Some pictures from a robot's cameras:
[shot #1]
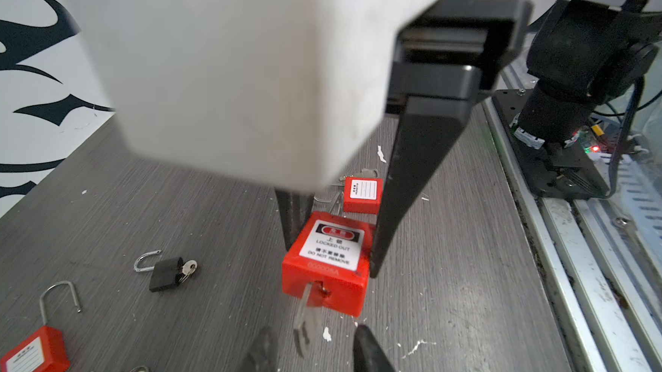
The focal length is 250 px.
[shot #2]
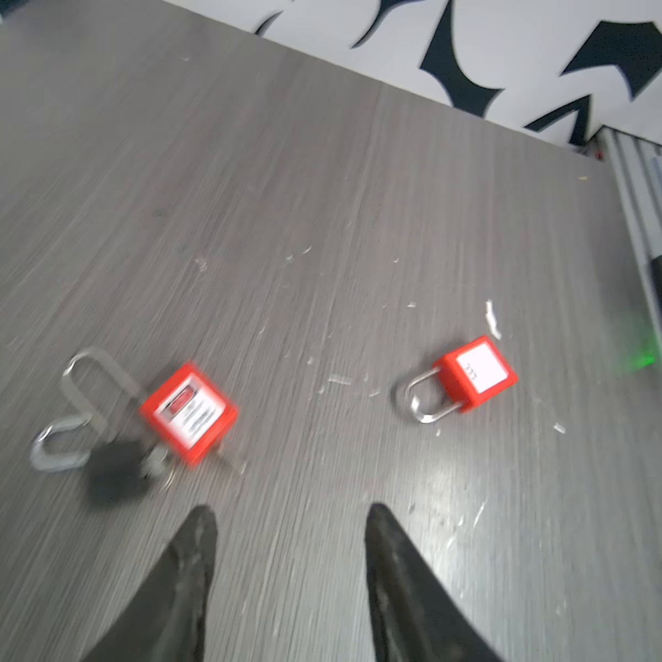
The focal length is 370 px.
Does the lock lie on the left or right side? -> right
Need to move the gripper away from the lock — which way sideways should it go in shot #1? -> right
